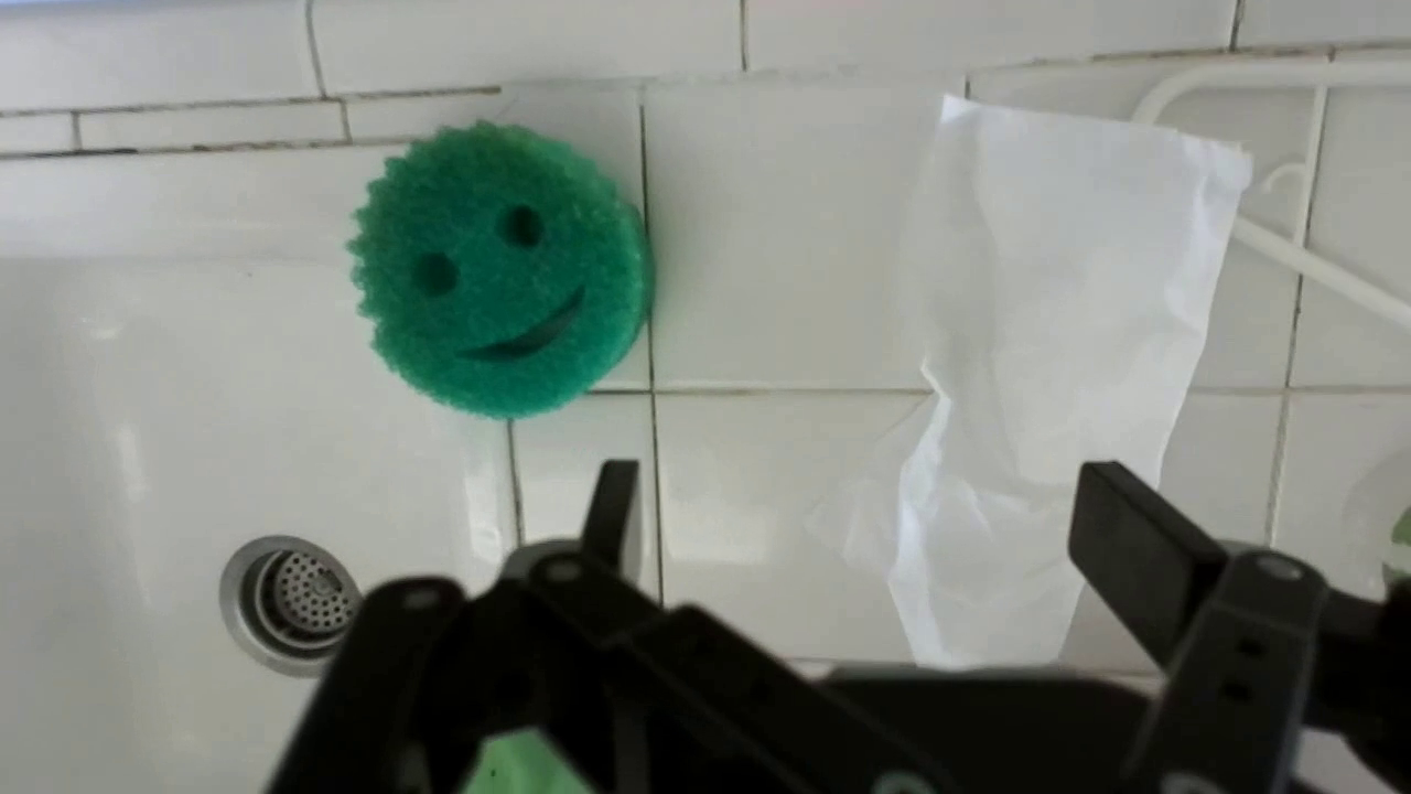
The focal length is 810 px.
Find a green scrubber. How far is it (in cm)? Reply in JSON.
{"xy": [502, 271], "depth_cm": 26.2}
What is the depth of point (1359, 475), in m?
0.28
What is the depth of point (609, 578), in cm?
11.4
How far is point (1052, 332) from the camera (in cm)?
28.3
